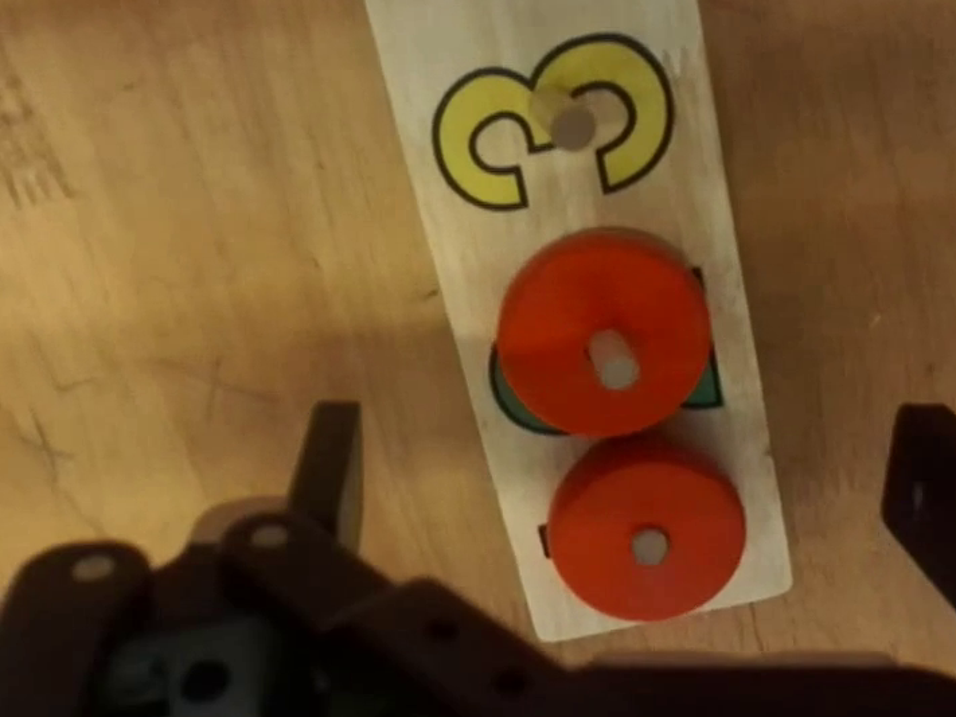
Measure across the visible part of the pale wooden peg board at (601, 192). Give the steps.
Real size ~ 5.6 cm
Edges: (425, 228), (722, 169)
Apparent size = sqrt((722 - 425)**2 + (228 - 169)**2) = 303 px
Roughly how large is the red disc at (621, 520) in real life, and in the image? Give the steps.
Real size ~ 3.7 cm
Edges: (557, 493), (735, 569)
Apparent size = sqrt((735 - 557)**2 + (569 - 493)**2) = 194 px
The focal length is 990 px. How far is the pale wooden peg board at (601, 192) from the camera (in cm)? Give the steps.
Distance = focal length * real size / apparent size = 990 * 5.6 / 303 = 18.3 cm
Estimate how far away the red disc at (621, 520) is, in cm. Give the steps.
Distance = focal length * real size / apparent size = 990 * 3.7 / 194 = 18.9 cm
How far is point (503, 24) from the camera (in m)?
0.173
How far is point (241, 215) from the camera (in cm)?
18.7
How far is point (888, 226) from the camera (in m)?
0.186
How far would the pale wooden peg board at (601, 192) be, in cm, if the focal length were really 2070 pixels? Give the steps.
Distance = focal length * real size / apparent size = 2070 * 5.6 / 303 = 38.3 cm
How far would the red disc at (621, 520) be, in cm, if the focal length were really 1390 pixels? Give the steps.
Distance = focal length * real size / apparent size = 1390 * 3.7 / 194 = 26.5 cm
